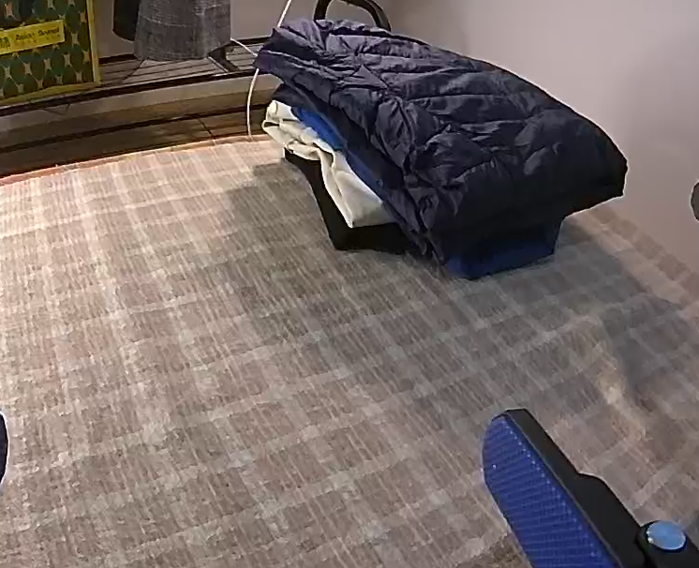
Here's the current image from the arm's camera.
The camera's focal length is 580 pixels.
Prompt: hey which is further back, the spot at pixel [678, 204] or the spot at pixel [260, 363]
Response: spot at pixel [678, 204]

Prompt: Need the closer of the spot at pixel [268, 432] and the spot at pixel [491, 218] to the camera.
Response: spot at pixel [268, 432]

Prompt: Which one is farther, camera-wise: the spot at pixel [526, 303] or the spot at pixel [486, 405]?
Response: spot at pixel [526, 303]

Prompt: How far are the spot at pixel [491, 218] and the spot at pixel [33, 501] from each other? (in cm) Leave out the unit.
Response: 42.1

Prompt: Checking: how far is the spot at pixel [33, 501] from my camera right now? (in cm) Leave out the unit.
Response: 30.0

Prompt: distance from the spot at pixel [268, 432] to the spot at pixel [678, 204]? (in cm) Leave out the unit.
Response: 106.5

